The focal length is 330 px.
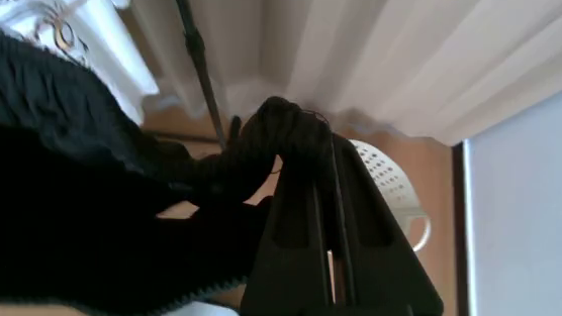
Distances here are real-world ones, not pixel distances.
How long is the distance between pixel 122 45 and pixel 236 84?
38.0 centimetres

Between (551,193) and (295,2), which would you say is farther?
(551,193)

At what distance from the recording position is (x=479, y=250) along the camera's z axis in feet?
3.847

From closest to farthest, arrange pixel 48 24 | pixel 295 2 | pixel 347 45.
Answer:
pixel 48 24, pixel 295 2, pixel 347 45

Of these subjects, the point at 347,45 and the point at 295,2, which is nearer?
the point at 295,2

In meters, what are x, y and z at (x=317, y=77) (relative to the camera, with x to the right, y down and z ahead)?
(0.122, -0.260, 1.062)

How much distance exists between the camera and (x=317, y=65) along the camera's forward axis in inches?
38.75

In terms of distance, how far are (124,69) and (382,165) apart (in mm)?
838

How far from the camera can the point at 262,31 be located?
0.911 metres

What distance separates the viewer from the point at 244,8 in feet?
2.677

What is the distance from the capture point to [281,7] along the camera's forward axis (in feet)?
2.527

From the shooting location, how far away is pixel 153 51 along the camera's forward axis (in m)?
0.941

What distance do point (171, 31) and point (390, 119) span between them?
0.858 m

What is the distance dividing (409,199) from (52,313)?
124.4 centimetres

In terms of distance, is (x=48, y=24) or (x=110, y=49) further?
(x=110, y=49)

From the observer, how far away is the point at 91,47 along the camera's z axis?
74.1 centimetres

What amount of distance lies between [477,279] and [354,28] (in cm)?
100.1

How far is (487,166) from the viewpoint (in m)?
1.193

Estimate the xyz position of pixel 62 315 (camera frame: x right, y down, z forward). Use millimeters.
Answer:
(-731, 529, 1128)

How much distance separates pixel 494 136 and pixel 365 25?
75.5 cm

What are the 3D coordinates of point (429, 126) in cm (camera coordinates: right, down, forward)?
(60.9, -12.8, 132.3)

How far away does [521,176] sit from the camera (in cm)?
102.3

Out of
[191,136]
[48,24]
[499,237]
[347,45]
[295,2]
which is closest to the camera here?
[48,24]
